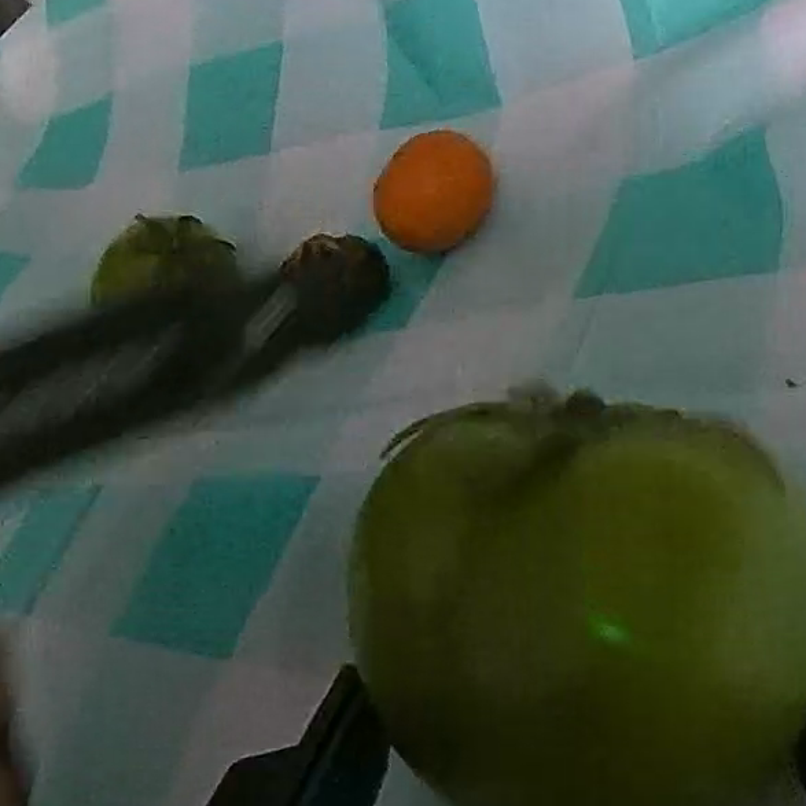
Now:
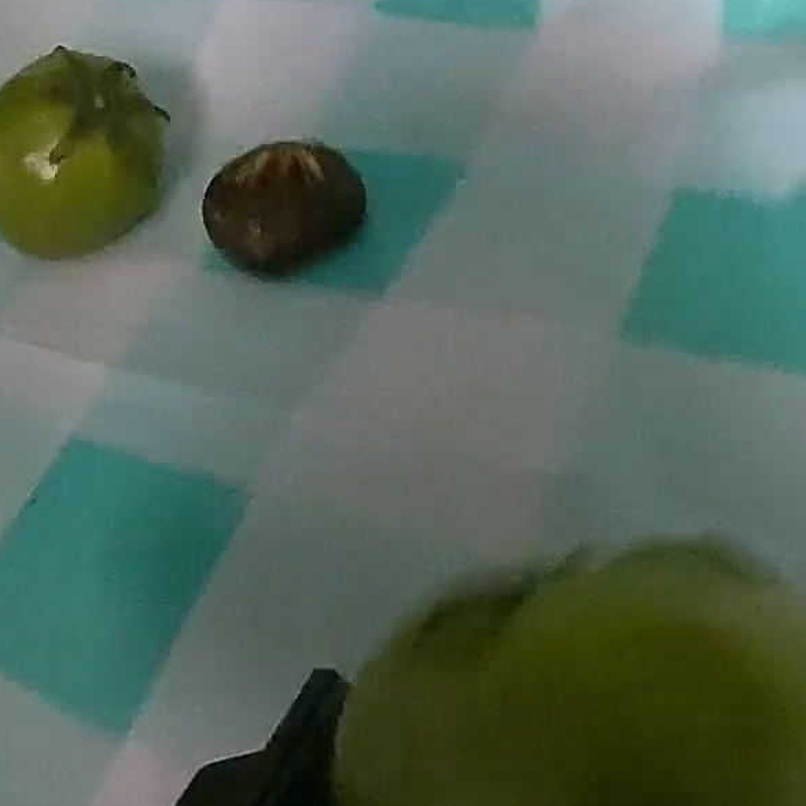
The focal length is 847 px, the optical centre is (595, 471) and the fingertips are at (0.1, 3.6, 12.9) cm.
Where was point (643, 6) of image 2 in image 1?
[572, 56]
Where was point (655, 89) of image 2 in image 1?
[596, 115]
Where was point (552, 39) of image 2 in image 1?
[515, 106]
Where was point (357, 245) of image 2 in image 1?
[389, 298]
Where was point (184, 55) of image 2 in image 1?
[251, 204]
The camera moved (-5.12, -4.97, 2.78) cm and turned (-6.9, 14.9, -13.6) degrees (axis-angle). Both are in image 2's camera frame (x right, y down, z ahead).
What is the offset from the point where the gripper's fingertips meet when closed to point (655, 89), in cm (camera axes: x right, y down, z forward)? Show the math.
In image 1: (596, 115)
Lens distortion: large, but it mostly cancels out here
Without the rotation = (596, 115) rotated by (6.9, -14.9, 13.6) degrees = (471, -37)
Parallax in x = 471 − 655 = -184 px
Pixels from centre = 471 − 595 = -124 px
Depth = (focal length × move right − pixels from centre × move ahead) ÷ parallax = (847 × (-5.12) − (-124) × 2.78) ÷ (-184) = (-4336.64 − (-344.72)) ÷ (-184) = -3991.92 ÷ (-184) = 21.7 cm
Right of the camera ≈ 1.7 cm
Down from the camera ≈ -10.6 cm
Offset = (right, down, depth) − fingertips = (1.7, -10.6, 21.7) − (0.1, 3.6, 12.9) = (1.6, -14.2, 8.8) cm
Would the fingertips close on that exact spot? no
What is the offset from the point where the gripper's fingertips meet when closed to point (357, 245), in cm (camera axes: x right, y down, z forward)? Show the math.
In image 1: (389, 298)
Lens distortion: large, but it mostly cancels out here
Without the rotation = (389, 298) rotated by (6.9, -14.9, 13.6) degrees = (191, 86)
Parallax in x = 191 − 357 = -166 px
Pixels from centre = 191 − 595 = -404 px
Depth = (focal length × move right − pixels from centre × move ahead) ÷ parallax = (847 × (-5.12) − (-404) × 2.78) ÷ (-166) = (-4336.64 − (-1123.12)) ÷ (-166) = -3213.52 ÷ (-166) = 19.4 cm
Right of the camera ≈ -5.8 cm
Down from the camera ≈ -5.5 cm
Offset = (right, down, depth) − fingertips = (-5.8, -5.5, 19.4) − (0.1, 3.6, 12.9) = (-5.9, -9.1, 6.5) cm
Would the fingertips close on that exact spot? no
